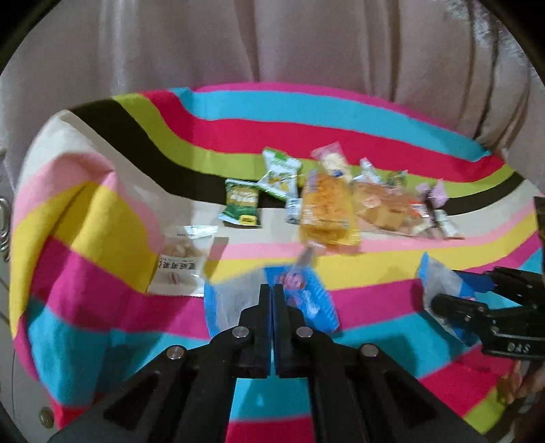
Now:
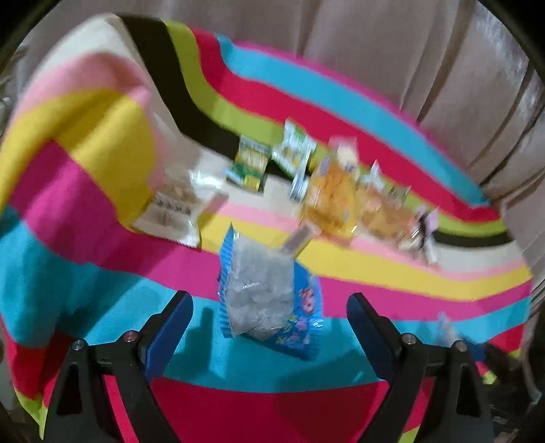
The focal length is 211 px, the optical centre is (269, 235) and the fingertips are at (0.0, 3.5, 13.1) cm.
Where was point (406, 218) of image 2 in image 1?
[410, 203]
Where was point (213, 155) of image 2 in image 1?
[205, 204]
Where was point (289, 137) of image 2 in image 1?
[271, 164]
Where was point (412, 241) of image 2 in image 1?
[424, 222]
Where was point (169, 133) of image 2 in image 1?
[156, 199]
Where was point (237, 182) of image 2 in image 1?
[234, 223]
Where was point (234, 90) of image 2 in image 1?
[207, 135]
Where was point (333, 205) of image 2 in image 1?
[330, 218]
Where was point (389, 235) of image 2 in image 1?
[399, 225]
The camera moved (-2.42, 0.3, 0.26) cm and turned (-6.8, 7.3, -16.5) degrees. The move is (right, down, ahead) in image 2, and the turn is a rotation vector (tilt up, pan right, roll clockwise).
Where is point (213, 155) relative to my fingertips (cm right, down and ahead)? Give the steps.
Match in image 1: (205, 204)
Lens distortion: too large to triangulate
Depth by eye ~ 22.3 cm
Right of the camera ~ -6.4 cm
Down from the camera ~ -9.2 cm
Offset = (right, down, depth) - fingertips = (-6.4, -9.2, 22.3) - (0.0, 3.5, 13.1) = (-6.4, -12.7, 9.2) cm
If I closed now, would that point be between the fingertips? no
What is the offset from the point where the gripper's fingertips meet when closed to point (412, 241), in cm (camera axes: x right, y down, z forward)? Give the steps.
Match in image 1: (424, 222)
Lens distortion: too large to triangulate
Depth by eye ~ 24.2 cm
Right of the camera ~ 19.7 cm
Down from the camera ~ 0.8 cm
Offset = (right, down, depth) - fingertips = (19.7, 0.8, 24.2) - (0.0, 3.5, 13.1) = (19.7, -2.7, 11.1) cm
If I closed now, would that point be between the fingertips? no
